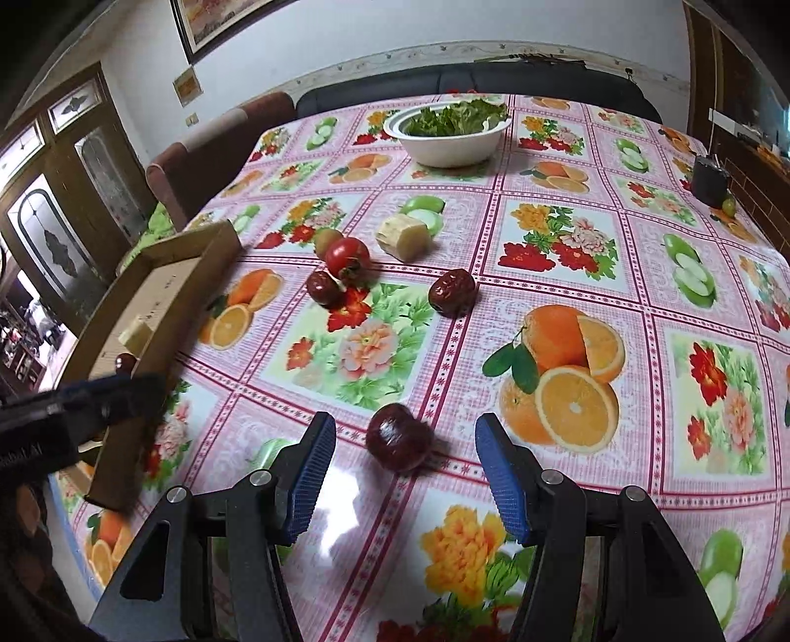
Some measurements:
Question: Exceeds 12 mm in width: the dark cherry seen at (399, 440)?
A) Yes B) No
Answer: A) Yes

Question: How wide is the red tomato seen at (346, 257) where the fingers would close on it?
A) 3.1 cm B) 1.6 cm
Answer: A) 3.1 cm

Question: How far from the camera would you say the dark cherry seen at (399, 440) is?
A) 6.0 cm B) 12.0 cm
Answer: B) 12.0 cm

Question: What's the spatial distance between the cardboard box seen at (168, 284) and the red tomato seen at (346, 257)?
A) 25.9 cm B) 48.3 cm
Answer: A) 25.9 cm

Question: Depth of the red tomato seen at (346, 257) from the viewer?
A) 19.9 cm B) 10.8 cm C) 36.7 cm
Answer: A) 19.9 cm

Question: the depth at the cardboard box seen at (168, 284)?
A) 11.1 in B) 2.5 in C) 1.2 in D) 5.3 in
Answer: A) 11.1 in

